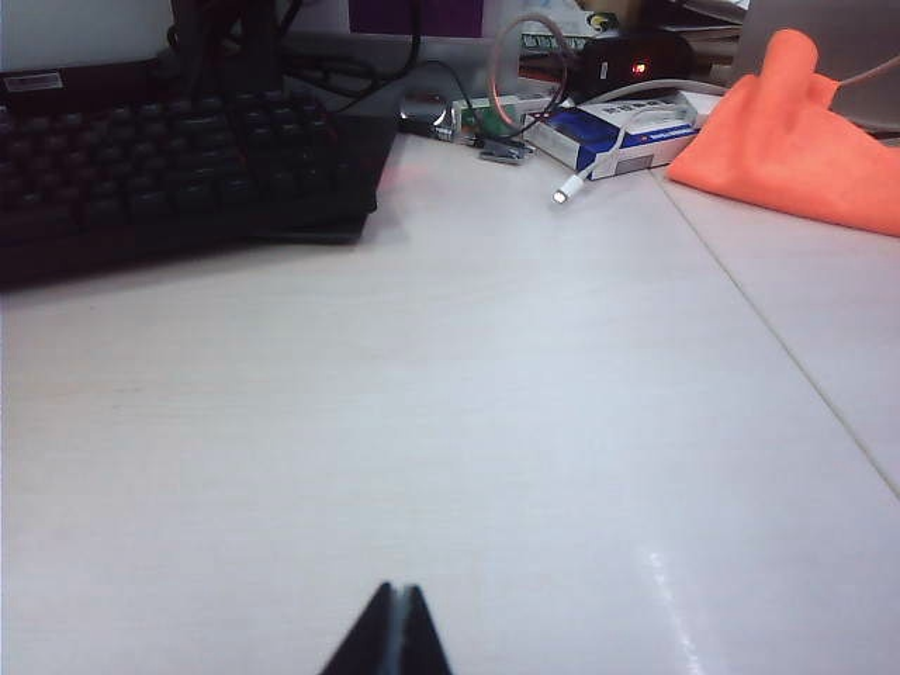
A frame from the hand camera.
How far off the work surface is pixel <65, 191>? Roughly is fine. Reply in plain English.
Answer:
Relative to the work surface, the height of pixel <65, 191> is 46 mm.
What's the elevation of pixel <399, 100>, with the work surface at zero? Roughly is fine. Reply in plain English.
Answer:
Relative to the work surface, the height of pixel <399, 100> is 25 mm.
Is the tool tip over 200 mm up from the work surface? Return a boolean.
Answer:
False.
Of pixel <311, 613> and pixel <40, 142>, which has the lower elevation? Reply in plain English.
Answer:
Of pixel <311, 613> and pixel <40, 142>, pixel <311, 613> is lower.
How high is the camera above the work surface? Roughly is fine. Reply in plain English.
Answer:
The camera is 209 mm above the work surface.
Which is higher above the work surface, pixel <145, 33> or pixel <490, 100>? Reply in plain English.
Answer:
Of pixel <145, 33> and pixel <490, 100>, pixel <145, 33> is higher.
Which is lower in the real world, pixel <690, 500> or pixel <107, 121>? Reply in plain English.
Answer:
Of pixel <690, 500> and pixel <107, 121>, pixel <690, 500> is lower.
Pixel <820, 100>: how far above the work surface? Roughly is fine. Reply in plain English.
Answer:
Pixel <820, 100> is 49 mm above the work surface.
